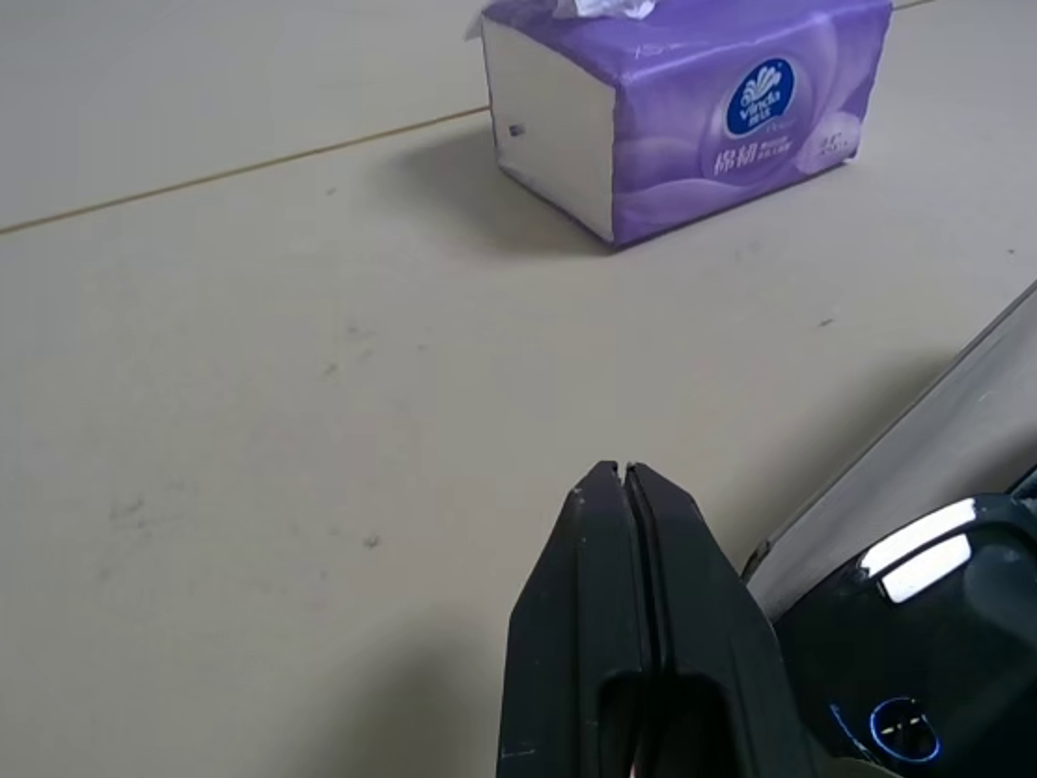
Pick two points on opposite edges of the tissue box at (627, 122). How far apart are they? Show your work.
Physical size: about 14.6 cm
Endpoints: (493, 122), (862, 122)
Apparent size = 862 - 493 = 369 px
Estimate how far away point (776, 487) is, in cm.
18.9
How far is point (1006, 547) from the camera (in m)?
0.139
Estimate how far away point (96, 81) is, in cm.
42.2
